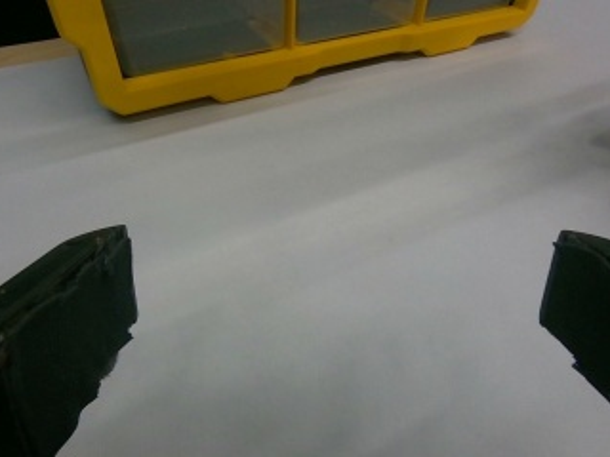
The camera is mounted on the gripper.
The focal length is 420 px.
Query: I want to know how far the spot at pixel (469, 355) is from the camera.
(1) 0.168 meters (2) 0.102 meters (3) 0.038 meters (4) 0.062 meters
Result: (1)
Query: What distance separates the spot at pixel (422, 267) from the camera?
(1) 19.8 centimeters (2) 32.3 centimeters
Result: (1)
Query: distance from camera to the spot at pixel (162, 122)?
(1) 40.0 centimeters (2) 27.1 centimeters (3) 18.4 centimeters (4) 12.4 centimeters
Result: (2)
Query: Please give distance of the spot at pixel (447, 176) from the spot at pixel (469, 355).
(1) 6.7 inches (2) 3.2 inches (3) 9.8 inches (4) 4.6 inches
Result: (4)
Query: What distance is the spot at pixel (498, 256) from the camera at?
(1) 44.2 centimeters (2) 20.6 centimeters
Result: (2)
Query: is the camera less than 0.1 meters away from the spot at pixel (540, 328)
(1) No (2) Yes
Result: (1)
